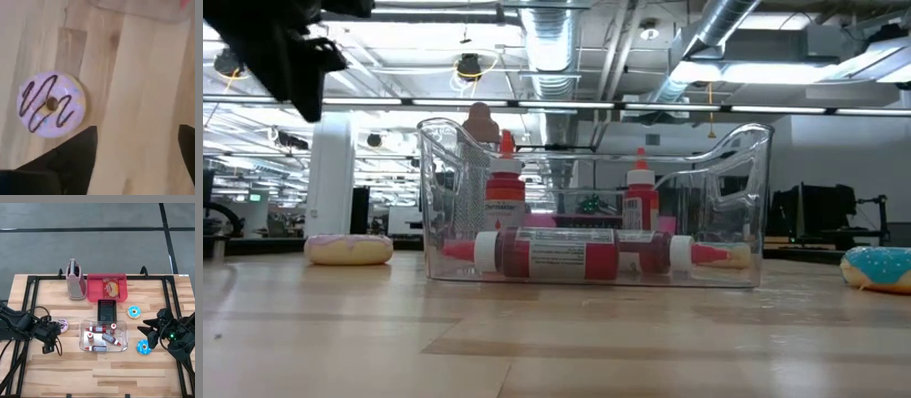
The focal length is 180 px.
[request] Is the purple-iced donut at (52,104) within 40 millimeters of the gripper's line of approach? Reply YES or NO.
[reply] NO
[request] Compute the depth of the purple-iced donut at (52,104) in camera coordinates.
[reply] 222 millimeters
